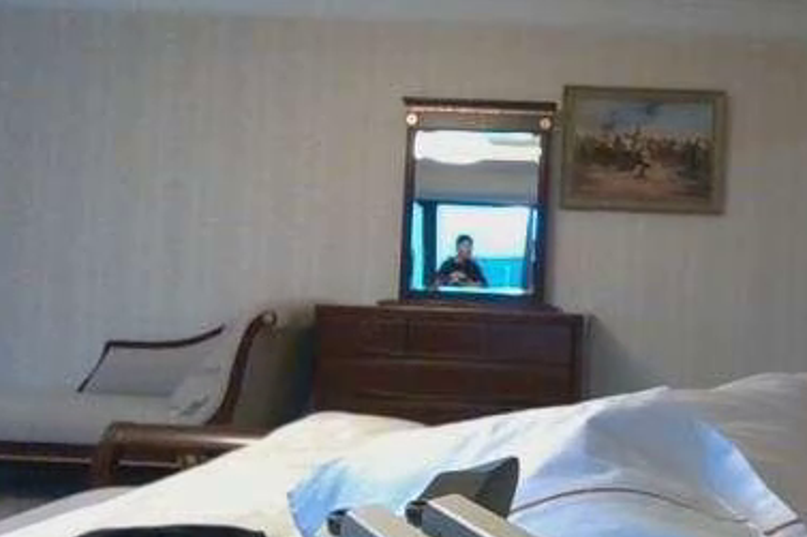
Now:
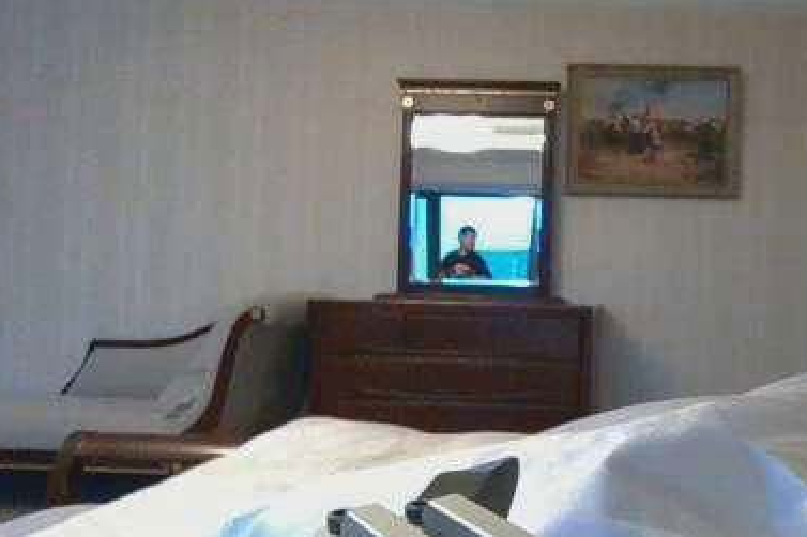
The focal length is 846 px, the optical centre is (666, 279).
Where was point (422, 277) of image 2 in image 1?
[419, 284]
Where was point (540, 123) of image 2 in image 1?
[536, 139]
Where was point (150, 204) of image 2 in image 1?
[165, 212]
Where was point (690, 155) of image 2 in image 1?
[677, 172]
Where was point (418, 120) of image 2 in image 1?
[421, 136]
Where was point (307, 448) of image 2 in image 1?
[328, 437]
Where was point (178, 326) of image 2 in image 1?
[191, 328]
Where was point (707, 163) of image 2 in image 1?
[693, 181]
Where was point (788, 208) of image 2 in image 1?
[770, 224]
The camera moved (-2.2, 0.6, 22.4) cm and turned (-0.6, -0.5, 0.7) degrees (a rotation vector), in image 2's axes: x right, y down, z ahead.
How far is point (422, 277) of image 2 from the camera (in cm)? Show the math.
In image 1: (419, 284)
Lens distortion: small
With the camera's turn undone = (419, 284) rotated by (0.6, 0.5, -0.7) degrees = (427, 278)
Parallax in x = 427 − 422 = 5 px, too small to triangulate
Depth by eye ≈ 383.9 cm
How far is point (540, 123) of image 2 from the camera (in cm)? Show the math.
In image 1: (536, 139)
Lens distortion: small
With the camera's turn undone = (536, 139) rotated by (0.6, 0.5, -0.7) degrees = (542, 132)
Parallax in y = 132 − 123 = 9 px, too small to triangulate
Depth by eye ≈ 385.1 cm
